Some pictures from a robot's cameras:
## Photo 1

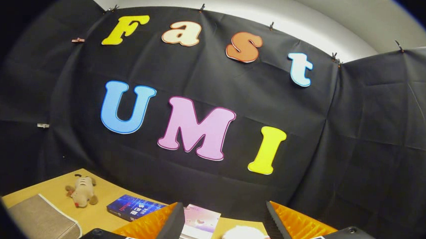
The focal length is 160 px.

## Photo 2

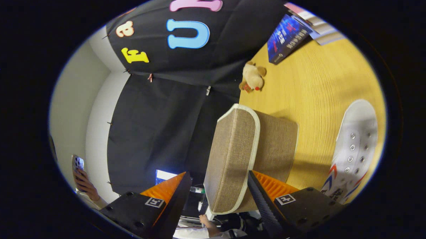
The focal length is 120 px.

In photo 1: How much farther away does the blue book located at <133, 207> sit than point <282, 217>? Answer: Roughly 45.2 centimetres.
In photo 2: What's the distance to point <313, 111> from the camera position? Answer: Roughly 18.9 centimetres.
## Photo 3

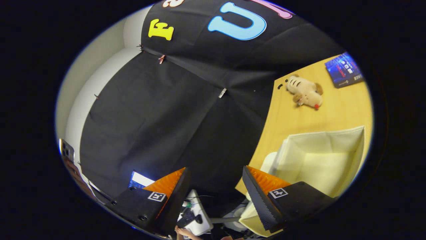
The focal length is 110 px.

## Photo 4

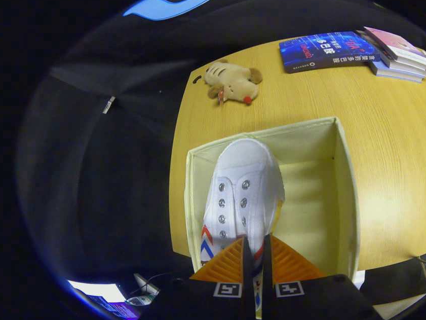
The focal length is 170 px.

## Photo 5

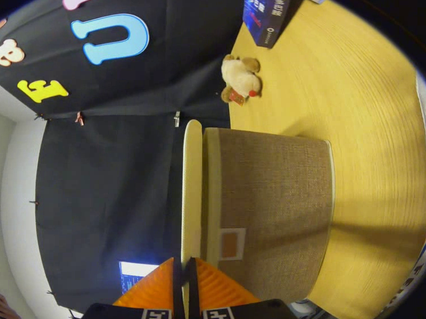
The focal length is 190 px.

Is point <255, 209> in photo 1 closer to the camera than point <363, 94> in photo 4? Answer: No.
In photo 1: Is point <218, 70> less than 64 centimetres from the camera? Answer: No.
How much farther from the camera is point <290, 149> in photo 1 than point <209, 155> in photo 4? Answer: 63.2 centimetres.
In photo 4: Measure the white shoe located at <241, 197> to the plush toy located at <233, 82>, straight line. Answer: Roughly 35.7 centimetres.
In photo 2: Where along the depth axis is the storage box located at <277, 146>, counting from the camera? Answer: Roughly 20.4 centimetres.
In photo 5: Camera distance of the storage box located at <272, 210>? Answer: Roughly 17.4 centimetres.
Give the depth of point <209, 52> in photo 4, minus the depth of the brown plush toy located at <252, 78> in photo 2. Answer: 13.2 centimetres.
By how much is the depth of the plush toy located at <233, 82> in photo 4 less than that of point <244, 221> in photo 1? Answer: 30.1 centimetres.
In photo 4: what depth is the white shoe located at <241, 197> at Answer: Roughly 14.5 centimetres.
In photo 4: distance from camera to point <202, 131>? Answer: Roughly 47.9 centimetres.
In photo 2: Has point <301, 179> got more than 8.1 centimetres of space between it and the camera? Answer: Yes.
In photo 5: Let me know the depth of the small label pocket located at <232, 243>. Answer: Roughly 15.6 centimetres.
